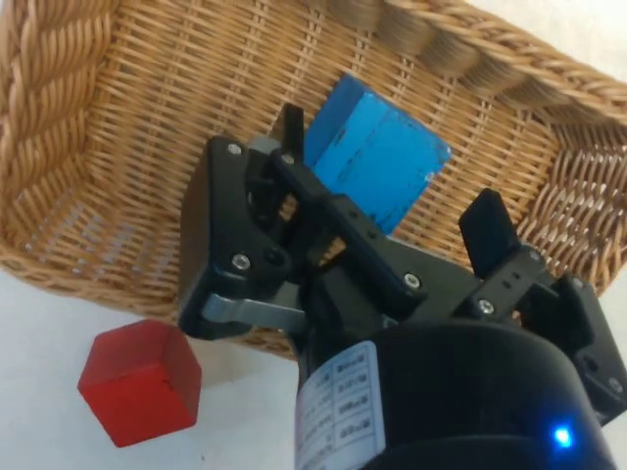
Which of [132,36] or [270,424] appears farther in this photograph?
[270,424]

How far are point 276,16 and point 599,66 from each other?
172 mm

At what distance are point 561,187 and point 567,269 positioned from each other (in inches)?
1.78

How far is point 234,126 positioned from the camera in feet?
0.993

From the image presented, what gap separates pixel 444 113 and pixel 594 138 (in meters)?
0.075

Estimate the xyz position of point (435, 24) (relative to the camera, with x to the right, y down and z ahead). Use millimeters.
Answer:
(49, -90, 244)

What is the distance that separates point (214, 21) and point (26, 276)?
0.148 m

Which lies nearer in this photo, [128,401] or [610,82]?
[610,82]

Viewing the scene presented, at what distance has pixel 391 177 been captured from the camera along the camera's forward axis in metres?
0.263

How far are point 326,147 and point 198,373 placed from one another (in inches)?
7.50

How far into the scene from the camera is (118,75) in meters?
0.286

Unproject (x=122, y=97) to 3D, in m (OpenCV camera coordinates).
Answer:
(-0.093, -0.072, 0.291)

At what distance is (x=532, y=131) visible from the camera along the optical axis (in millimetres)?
321

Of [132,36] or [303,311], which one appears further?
[132,36]

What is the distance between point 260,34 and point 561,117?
0.157 metres

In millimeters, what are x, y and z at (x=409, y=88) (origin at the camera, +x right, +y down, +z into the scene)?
(48, -80, 303)

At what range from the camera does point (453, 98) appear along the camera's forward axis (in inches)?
12.13

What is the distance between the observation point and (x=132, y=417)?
337mm

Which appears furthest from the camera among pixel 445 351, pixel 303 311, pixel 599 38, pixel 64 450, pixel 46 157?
pixel 64 450

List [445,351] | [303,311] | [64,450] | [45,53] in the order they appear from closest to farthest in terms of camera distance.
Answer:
[445,351] < [303,311] < [45,53] < [64,450]

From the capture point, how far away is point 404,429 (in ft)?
0.341

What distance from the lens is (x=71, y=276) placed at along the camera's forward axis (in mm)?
283

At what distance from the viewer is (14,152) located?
10.03 inches
